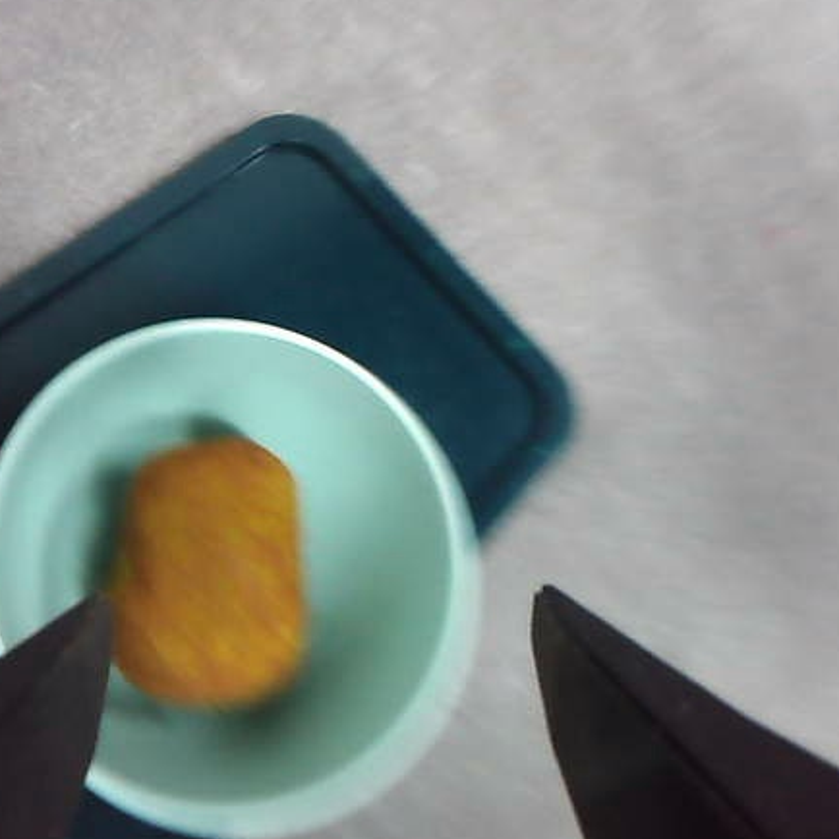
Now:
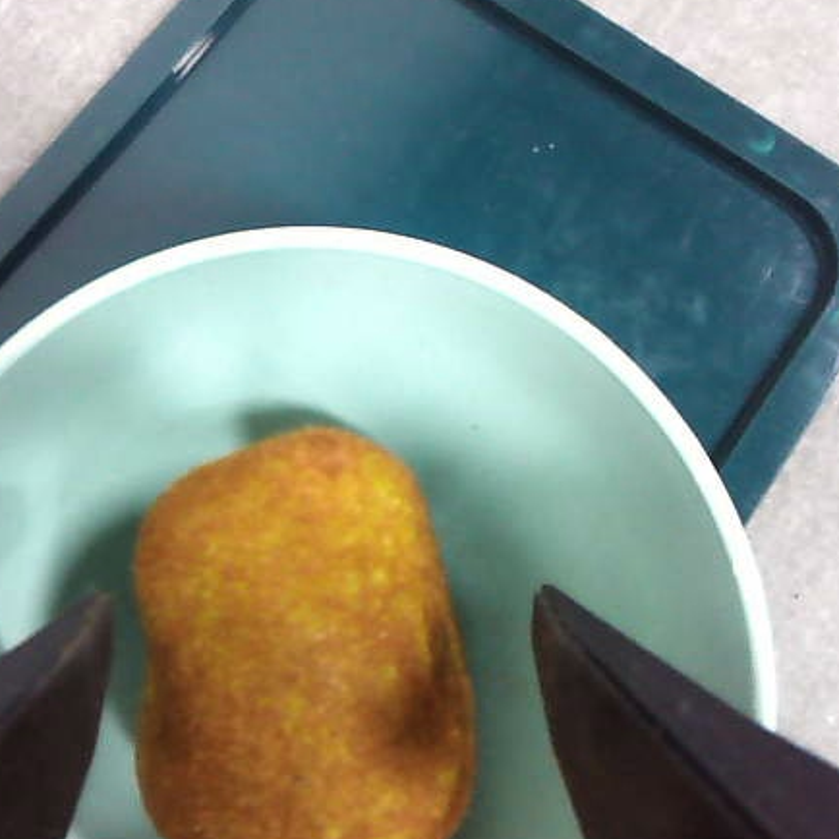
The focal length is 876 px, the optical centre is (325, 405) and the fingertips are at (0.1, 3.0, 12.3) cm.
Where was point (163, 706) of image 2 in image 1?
[135, 573]
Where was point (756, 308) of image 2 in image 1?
[496, 435]
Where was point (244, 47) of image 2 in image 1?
[227, 201]
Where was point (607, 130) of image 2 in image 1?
[433, 312]
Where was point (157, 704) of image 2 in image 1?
[137, 567]
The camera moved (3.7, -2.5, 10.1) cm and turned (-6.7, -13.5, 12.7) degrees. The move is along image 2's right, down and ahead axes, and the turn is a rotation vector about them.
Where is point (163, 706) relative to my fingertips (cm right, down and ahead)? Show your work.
Match in image 1: (135, 573)
Lens distortion: small
With the camera's turn undone = (135, 573) rotated by (6.7, 13.5, -12.7) degrees = (373, 481)
Shift in y = 481 - 706 = -225 px
Pixels from centre = 481 - 405 = 76 px
Depth = (focal length * move down - pixels from centre * move ahead) / shift = (876 * (-2.5) - 76 * 10.1) / (-225) = (-2190 - 767.6) / (-225) = -2957.6 / (-225) = 13.1 cm
Right of the camera = (x - centre x) * depth / focal length = (163 - 325) * 13.1 / 876 = -2.4 cm
Down from the camera = (y - centre y) * depth / focal length = (706 - 405) * 13.1 / 876 = 4.5 cm
Offset = (right, down, depth) - fingertips = (-2.4, 4.5, 13.1) - (0.1, 3.0, 12.3) = (-2.5, 1.5, 0.8) cm
Is that point where the fingertips would close? maybe
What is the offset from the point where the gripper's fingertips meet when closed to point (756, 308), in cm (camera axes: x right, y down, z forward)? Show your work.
Match in image 1: (496, 435)
Lens distortion: small
With the camera's turn undone = (496, 435) rotated by (6.7, 13.5, -12.7) degrees = (716, 265)
Shift in y = 265 - 308 = -43 px
Pixels from centre = 265 - 405 = -140 px
Depth = (focal length * move down - pixels from centre * move ahead) / shift = (876 * (-2.5) - (-140) * 10.1) / (-43) = (-2190 - (-1414)) / (-43) = -776 / (-43) = 18.0 cm
Right of the camera = (x - centre x) * depth / focal length = (756 - 325) * 18.0 / 876 = 8.9 cm
Down from the camera = (y - centre y) * depth / focal length = (308 - 405) * 18.0 / 876 = -2.0 cm
Offset = (right, down, depth) - fingertips = (8.9, -2.0, 18.0) - (0.1, 3.0, 12.3) = (8.8, -5.0, 5.7) cm
Is that point where the fingertips would close? no
